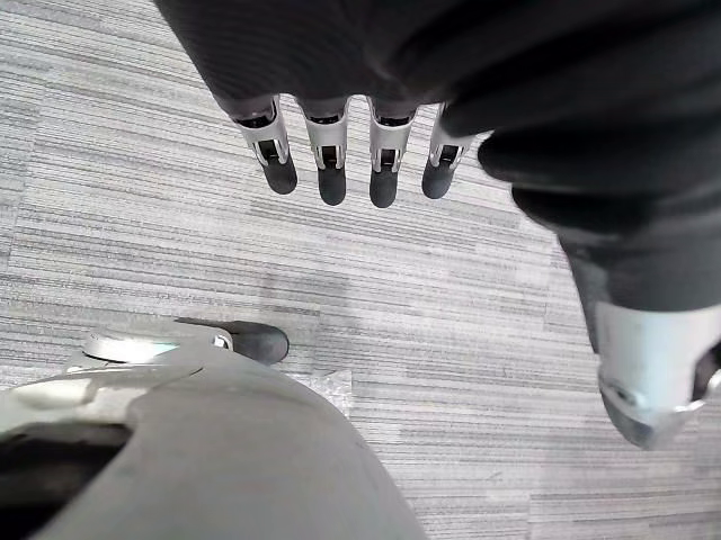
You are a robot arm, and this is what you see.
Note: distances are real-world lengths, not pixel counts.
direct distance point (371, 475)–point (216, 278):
482 mm
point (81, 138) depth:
517 mm
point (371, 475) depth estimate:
140 mm
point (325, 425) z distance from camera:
152 mm
